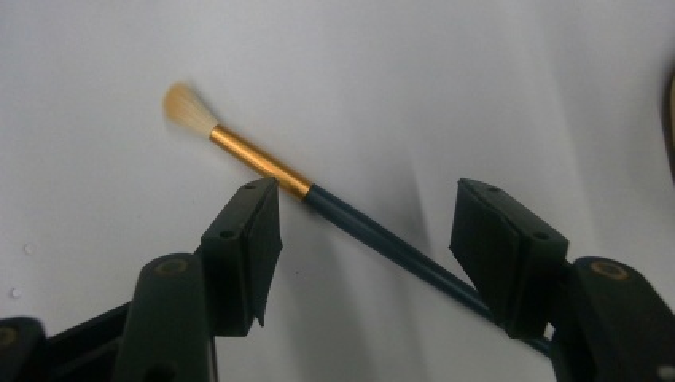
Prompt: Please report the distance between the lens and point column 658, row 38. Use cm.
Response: 12.4

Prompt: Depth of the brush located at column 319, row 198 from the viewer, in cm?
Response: 11.0

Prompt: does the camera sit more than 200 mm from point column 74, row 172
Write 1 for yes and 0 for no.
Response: 0

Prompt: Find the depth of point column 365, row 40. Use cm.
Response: 11.7

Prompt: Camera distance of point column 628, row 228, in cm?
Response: 12.4

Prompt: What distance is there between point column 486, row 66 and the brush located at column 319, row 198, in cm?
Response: 7.4

